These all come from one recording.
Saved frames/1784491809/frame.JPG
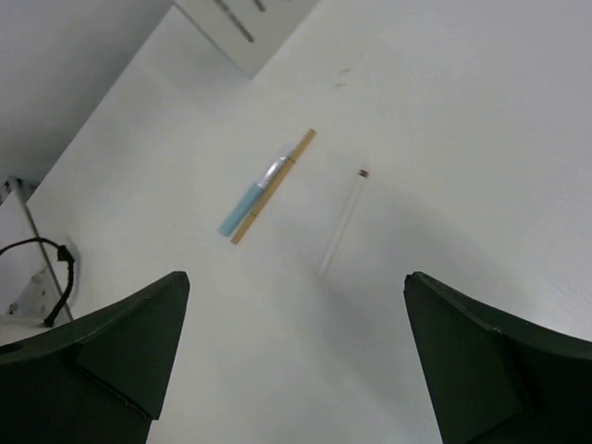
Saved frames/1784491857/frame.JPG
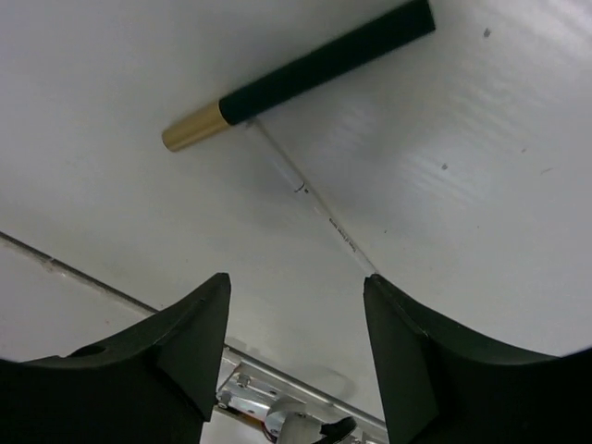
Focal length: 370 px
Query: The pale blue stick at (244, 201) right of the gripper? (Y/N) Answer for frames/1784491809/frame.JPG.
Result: N.
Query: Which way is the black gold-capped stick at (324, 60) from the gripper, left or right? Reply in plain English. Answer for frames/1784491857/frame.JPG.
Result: From what I can see, right.
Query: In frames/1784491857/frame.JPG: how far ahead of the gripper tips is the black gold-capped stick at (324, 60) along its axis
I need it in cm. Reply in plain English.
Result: About 6.3cm, forward only.
